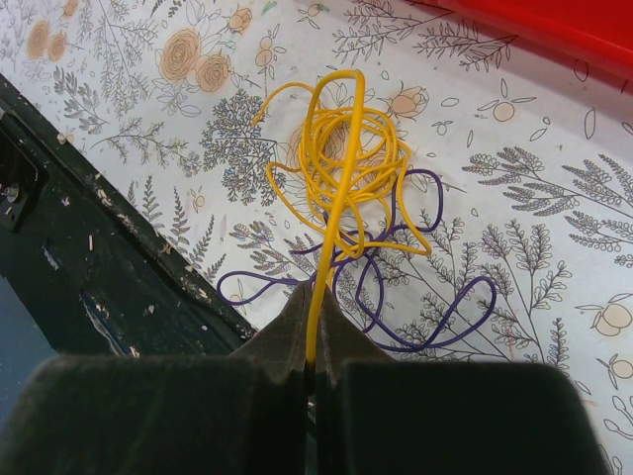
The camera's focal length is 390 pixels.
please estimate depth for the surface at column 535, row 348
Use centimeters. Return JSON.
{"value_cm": 16.4}
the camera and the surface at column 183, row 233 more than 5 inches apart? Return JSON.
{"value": true}
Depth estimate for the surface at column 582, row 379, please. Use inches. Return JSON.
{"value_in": 6.1}
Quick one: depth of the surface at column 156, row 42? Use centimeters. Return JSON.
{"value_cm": 30.0}
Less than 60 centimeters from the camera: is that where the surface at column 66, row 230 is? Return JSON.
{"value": true}
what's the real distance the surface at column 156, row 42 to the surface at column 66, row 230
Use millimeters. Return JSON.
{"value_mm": 177}
